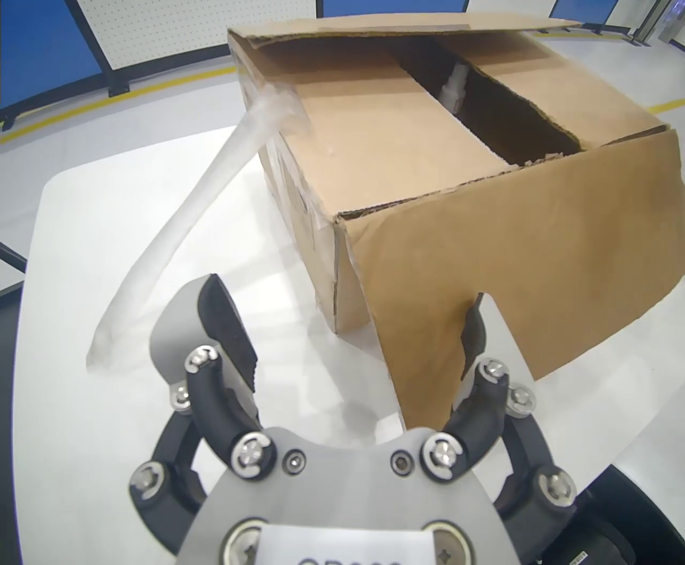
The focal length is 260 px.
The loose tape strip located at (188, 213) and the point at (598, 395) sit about 37.1 centimetres from each other.
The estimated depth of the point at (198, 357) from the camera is 8.2 centimetres.
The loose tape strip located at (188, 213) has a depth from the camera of 16.4 centimetres.
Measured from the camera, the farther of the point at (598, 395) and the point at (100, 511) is the point at (598, 395).
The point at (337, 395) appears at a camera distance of 22.1 centimetres.
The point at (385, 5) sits 182.4 centimetres from the camera.
